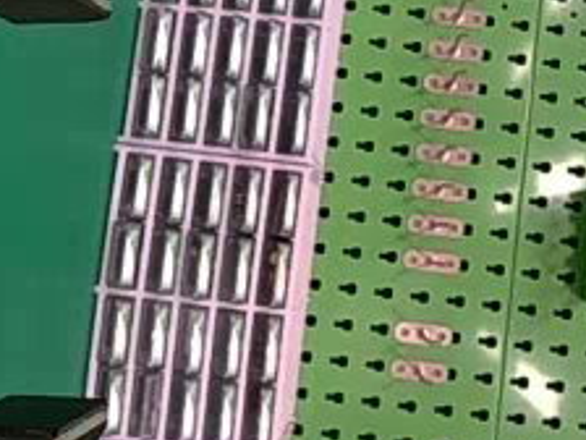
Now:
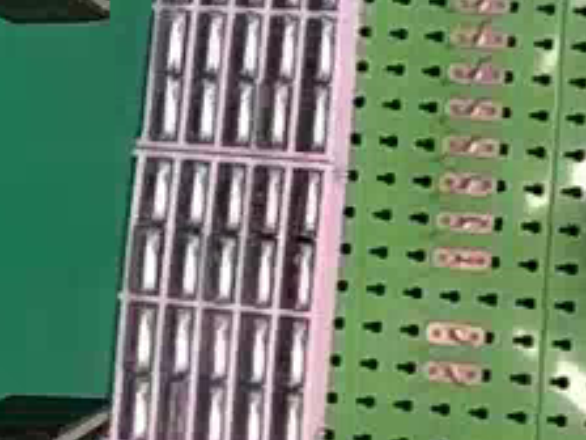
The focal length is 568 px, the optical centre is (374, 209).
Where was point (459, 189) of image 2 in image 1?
[431, 195]
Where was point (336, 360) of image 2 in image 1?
[306, 356]
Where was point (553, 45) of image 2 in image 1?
[525, 61]
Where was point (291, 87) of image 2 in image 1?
[274, 91]
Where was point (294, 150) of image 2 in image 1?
[274, 152]
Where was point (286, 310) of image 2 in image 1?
[261, 307]
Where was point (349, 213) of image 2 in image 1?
[324, 214]
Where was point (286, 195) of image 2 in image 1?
[265, 195]
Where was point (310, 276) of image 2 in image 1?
[285, 274]
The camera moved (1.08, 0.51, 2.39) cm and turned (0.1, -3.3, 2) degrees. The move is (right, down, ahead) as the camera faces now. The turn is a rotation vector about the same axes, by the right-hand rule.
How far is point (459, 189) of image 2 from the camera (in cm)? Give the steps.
Same point in image 1: (431, 195)
Lens distortion: small
With the camera's turn undone = (431, 195) rotated by (-0.1, 3.3, -2) degrees = (464, 193)
Disparity in x = 464 − 459 = 5 px, too small to triangulate
Estimated depth ≈ 75.7 cm
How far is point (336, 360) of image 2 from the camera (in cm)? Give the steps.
Same point in image 1: (306, 356)
Lens distortion: small
With the camera's turn undone = (306, 356) rotated by (-0.1, 3.3, -2) degrees = (344, 358)
Disparity in x = 344 − 336 = 8 px, too small to triangulate
Estimated depth ≈ 76.8 cm
